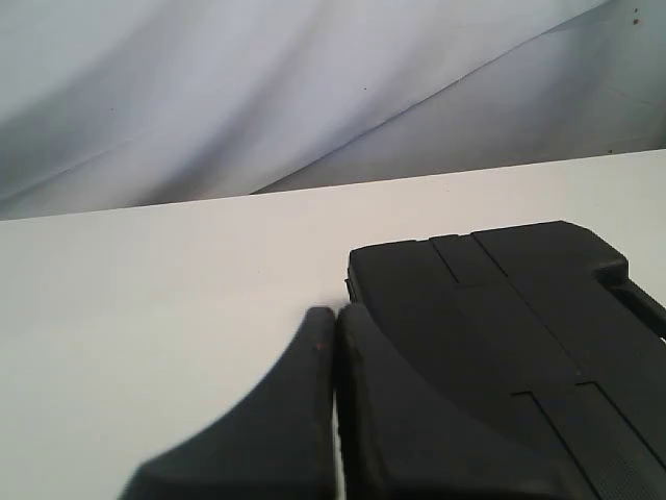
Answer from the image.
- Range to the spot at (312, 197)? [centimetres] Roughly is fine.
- 69 cm.
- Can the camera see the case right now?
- Yes.
